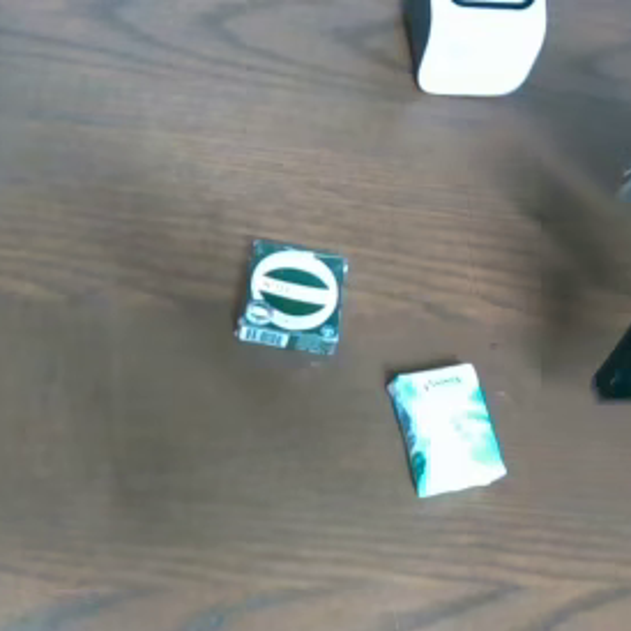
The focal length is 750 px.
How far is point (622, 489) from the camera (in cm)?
49.0
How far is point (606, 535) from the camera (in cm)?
47.7
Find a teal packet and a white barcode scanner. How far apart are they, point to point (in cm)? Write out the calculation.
Teal packet: pixel (438, 399), depth ≈ 47.2 cm
White barcode scanner: pixel (473, 35), depth ≈ 53.7 cm
Offset across the image ≈ 26.8 cm
Depth offset = 53.7 − 47.2 = 6.5 cm
Total distance = √(offset across the image² + depth offset²) = √(26.8² + 6.5²) = 27.6 cm
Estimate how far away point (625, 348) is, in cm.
39.2
